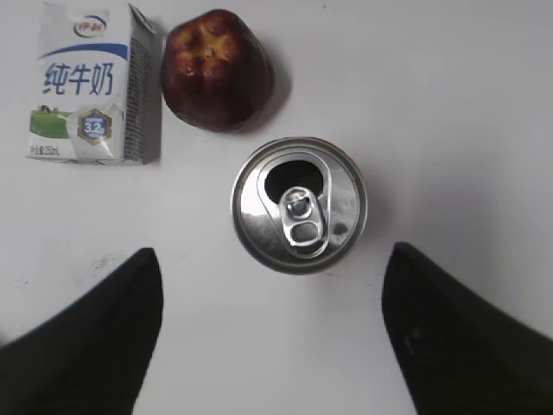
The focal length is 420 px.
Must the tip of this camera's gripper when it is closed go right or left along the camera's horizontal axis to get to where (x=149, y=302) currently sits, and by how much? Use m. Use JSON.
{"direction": "left", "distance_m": 0.032}

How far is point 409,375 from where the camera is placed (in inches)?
4.15

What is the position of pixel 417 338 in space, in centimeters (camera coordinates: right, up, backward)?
(3.3, -3.4, -10.0)

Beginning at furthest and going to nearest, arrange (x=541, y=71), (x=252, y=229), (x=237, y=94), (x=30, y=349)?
(x=541, y=71) → (x=237, y=94) → (x=252, y=229) → (x=30, y=349)

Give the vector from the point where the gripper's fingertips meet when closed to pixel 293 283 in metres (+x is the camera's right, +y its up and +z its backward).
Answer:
(0.012, -0.039, -0.176)

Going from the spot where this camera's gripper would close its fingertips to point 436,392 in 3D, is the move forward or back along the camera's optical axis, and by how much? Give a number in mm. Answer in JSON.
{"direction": "back", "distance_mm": 31}

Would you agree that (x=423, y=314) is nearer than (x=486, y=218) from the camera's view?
Yes

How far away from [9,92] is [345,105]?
0.24 meters

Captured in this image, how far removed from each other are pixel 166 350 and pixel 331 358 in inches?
4.59

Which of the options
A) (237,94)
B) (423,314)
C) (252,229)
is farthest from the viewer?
(237,94)

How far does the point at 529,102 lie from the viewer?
289 millimetres

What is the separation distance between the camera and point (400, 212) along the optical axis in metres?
0.29

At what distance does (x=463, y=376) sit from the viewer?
0.08m

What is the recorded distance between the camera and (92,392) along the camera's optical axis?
0.08 m

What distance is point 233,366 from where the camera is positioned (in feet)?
0.99

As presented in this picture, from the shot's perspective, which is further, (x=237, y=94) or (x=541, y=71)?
(x=541, y=71)

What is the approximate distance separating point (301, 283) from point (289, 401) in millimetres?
83

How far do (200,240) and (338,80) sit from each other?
14.8cm

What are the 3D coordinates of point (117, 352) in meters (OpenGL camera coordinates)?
(-0.034, -0.034, -0.090)

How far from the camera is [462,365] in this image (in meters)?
0.08

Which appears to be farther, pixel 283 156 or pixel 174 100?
pixel 174 100

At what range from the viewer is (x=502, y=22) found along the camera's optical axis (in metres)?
0.29

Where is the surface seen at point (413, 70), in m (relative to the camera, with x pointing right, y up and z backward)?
(0.092, 0.083, -0.292)

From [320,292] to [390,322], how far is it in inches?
7.19

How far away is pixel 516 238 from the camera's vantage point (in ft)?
0.95

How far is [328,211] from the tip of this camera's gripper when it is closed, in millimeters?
50

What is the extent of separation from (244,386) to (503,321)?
25.5 centimetres
